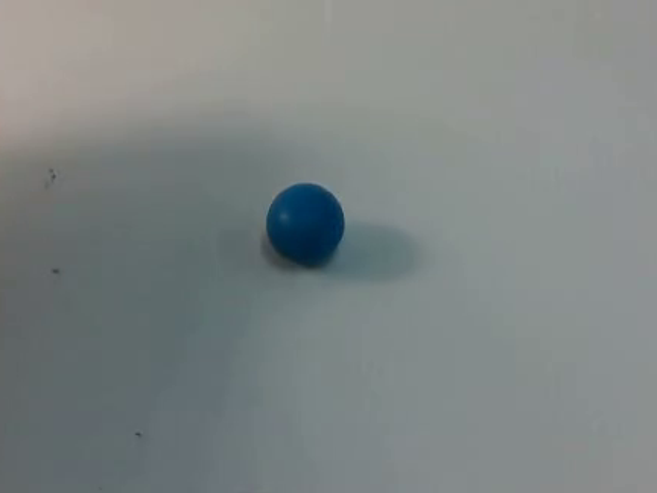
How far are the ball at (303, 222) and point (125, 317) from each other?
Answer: I get 0.10 meters.
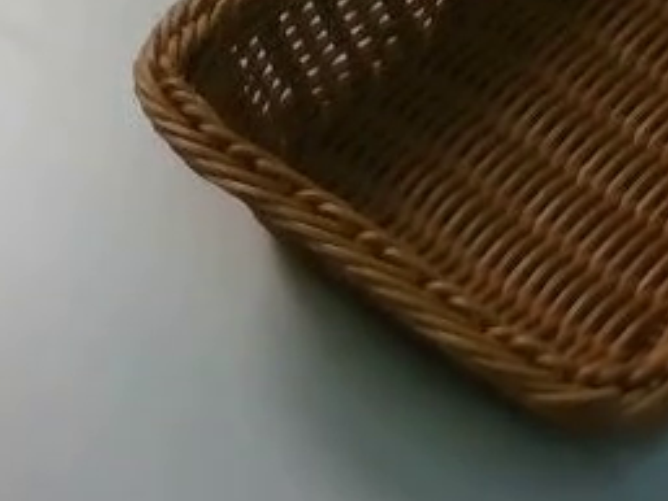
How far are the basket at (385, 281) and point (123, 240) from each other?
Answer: I get 0.12 meters.
